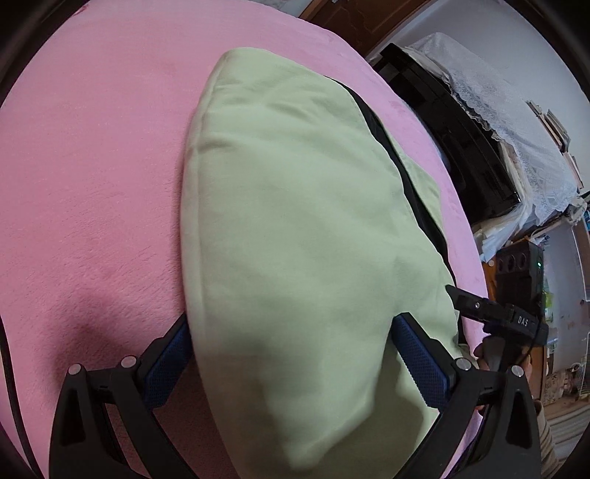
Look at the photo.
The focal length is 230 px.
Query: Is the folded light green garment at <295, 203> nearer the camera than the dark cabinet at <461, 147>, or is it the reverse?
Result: folded light green garment
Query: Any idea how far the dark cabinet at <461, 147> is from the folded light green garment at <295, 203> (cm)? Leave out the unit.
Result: 129.4
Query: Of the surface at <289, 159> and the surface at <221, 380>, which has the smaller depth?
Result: surface at <221, 380>
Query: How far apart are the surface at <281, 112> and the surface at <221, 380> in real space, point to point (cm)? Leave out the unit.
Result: 13.0
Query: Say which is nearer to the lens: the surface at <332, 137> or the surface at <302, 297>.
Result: surface at <302, 297>
